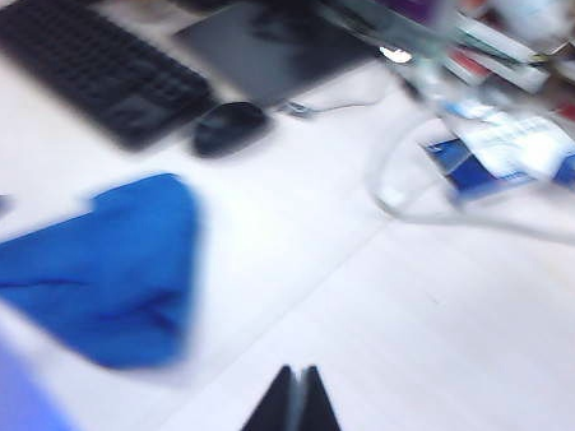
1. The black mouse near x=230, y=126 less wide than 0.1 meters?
Yes.
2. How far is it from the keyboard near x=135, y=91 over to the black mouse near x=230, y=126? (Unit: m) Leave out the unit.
0.137
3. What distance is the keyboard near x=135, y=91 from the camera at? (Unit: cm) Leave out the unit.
72.6
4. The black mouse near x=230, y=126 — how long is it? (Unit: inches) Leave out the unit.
3.8
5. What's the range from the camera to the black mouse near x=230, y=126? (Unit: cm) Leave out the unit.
69.1
